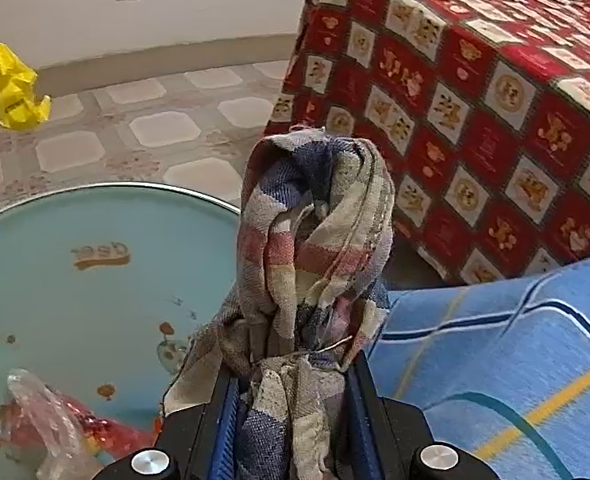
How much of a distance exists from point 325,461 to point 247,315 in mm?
35

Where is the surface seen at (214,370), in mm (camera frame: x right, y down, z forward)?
(-18, 28, 103)

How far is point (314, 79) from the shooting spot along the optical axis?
3.442 feet

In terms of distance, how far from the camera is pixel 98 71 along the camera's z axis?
156.6 cm

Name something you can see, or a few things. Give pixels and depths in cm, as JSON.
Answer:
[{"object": "frayed checked rag", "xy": [317, 234], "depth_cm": 10.4}, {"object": "basin", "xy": [39, 297], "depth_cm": 28.6}, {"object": "blue checked cover", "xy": [571, 361], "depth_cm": 20.6}]

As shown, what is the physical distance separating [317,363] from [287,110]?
3.546 ft

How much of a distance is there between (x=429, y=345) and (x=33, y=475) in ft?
0.96

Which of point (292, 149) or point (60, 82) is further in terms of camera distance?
point (60, 82)

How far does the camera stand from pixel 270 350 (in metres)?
0.10

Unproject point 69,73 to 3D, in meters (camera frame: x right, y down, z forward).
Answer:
(-0.777, -0.579, 1.503)

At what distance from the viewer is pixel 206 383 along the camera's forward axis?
0.332 ft

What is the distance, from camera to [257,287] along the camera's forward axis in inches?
4.15

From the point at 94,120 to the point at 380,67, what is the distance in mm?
971

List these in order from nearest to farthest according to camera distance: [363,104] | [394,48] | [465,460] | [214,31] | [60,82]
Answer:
[465,460], [394,48], [363,104], [60,82], [214,31]

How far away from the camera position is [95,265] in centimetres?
30.1

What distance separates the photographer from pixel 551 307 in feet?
0.79

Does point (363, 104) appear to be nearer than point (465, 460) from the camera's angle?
No

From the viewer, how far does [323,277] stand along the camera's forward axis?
104 mm
